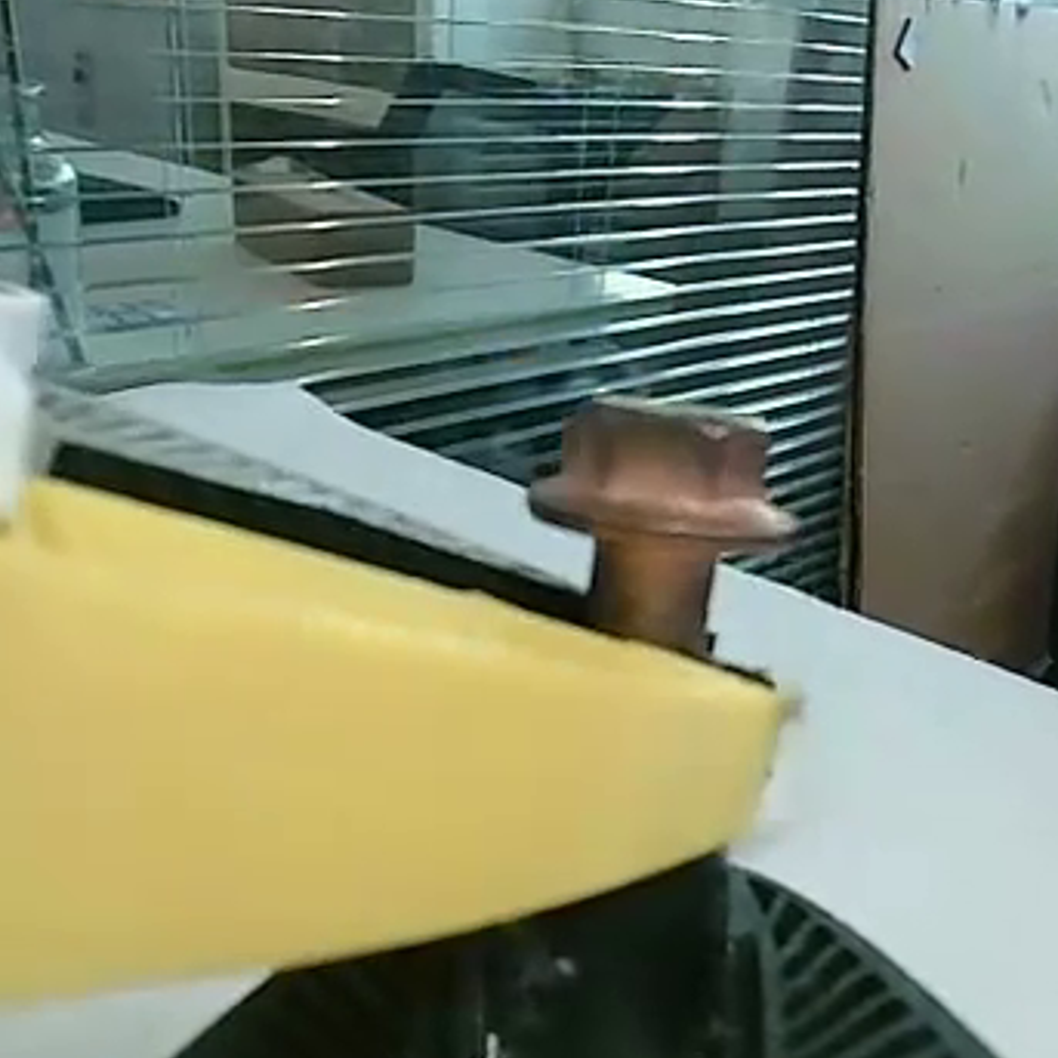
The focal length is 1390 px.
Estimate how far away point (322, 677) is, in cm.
8.5
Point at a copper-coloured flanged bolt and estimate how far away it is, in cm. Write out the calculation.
Position in the image: (667, 482)
Endpoints: (564, 439), (719, 557)
Apparent size = sqrt((719 - 564)^2 + (557 - 439)^2) = 195 px
Real size: about 1.7 cm
Distance from the camera = focal length * real size / apparent size = 1390 * 1.7 / 195 = 12.1 cm
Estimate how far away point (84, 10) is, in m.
0.933
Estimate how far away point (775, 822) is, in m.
0.413
